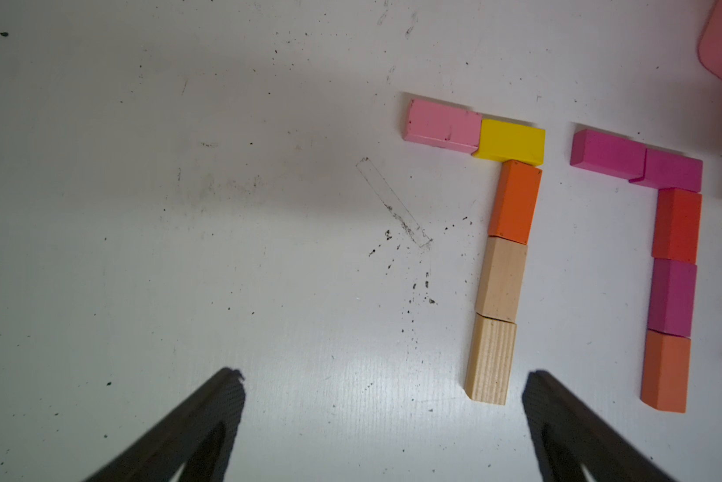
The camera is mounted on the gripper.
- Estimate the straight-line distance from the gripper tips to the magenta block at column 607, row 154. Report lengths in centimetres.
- 26.7 cm
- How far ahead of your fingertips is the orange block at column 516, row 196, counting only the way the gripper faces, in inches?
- 6.2 in
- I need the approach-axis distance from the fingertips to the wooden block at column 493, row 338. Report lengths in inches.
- 4.1 in
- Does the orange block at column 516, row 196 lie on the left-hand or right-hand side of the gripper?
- right
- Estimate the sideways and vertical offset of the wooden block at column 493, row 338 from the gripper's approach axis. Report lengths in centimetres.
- right: 8.5 cm / down: 9.7 cm
